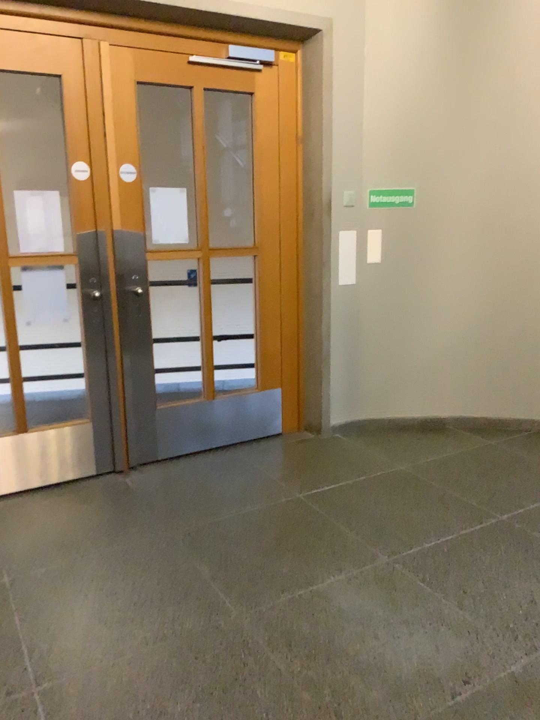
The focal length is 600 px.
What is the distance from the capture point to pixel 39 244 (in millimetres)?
2979

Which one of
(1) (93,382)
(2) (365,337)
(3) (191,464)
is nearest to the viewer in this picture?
(1) (93,382)

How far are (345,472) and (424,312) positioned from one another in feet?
4.04

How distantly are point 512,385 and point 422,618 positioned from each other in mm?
2258

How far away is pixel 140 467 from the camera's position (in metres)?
3.45

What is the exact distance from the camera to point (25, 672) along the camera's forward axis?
1.87 meters

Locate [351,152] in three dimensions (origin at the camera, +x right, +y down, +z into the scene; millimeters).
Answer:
(501, -1212, 3639)

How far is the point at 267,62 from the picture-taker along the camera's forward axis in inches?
134

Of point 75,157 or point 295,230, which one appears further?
point 295,230

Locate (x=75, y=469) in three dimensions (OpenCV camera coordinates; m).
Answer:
(-1.05, 0.64, 3.27)

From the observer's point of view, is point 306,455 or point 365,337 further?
point 365,337

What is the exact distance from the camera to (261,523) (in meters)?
2.77

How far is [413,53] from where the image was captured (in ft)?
11.7

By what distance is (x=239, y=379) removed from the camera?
379cm

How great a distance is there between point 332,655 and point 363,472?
1.47m

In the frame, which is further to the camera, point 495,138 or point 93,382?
point 495,138

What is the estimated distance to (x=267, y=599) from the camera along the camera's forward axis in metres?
2.22

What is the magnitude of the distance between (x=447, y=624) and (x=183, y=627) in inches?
35.9

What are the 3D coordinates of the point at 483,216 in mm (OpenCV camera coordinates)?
(1340, -845, 3750)

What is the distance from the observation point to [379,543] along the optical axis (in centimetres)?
260

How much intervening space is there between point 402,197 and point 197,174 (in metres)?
1.29

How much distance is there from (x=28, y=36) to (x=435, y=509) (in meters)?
2.94

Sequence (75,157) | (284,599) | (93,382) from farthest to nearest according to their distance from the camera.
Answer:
(93,382) → (75,157) → (284,599)
